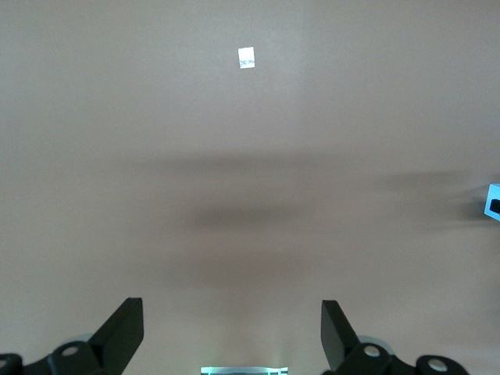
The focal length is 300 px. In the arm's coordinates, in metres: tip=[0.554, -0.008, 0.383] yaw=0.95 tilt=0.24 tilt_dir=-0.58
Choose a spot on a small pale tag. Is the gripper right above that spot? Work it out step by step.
Small pale tag: at (246, 57)
Spot straight below the gripper: (243, 156)
Gap right in the picture ≈ 0.009 m
Gap up in the picture ≈ 0.159 m
Picture right, in the arm's axes = (cos(yaw), sin(yaw)) = (cos(0.95), sin(0.95)) = (0.582, 0.813)
Picture up, in the arm's axes = (-sin(yaw), cos(yaw)) = (-0.813, 0.582)
Move = gap right × picture right + gap up × picture up = 0.009 × (0.582, 0.813) + 0.159 × (-0.813, 0.582) = (-0.124, 0.100) m
Goal = tip + move = (0.554, -0.008) + (-0.124, 0.100) = (0.430, 0.092) m
Length of the move = √((-0.124)² + 0.100²) = 0.159 m
Lined up (within 0.02 m)? 0.159 ≥ 0.02, so no
